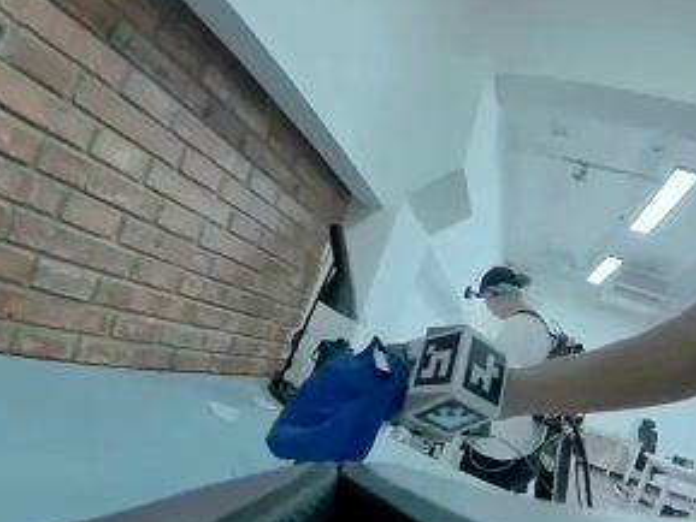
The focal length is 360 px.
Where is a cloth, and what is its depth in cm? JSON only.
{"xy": [331, 422], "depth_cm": 38.2}
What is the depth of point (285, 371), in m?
1.043
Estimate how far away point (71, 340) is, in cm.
57.1
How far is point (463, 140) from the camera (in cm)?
121.0
